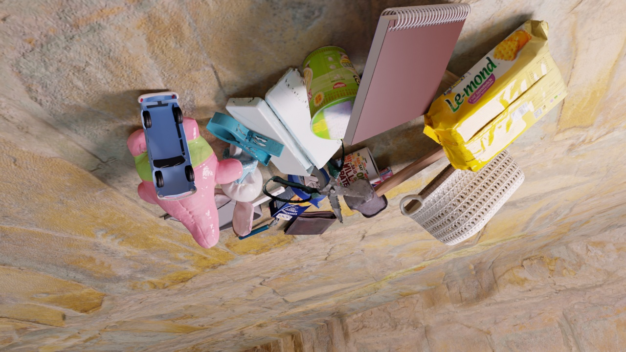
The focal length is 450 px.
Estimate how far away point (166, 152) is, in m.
0.61
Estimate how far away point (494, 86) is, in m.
0.71
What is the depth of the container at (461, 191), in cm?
93.1
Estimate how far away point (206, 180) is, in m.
0.69
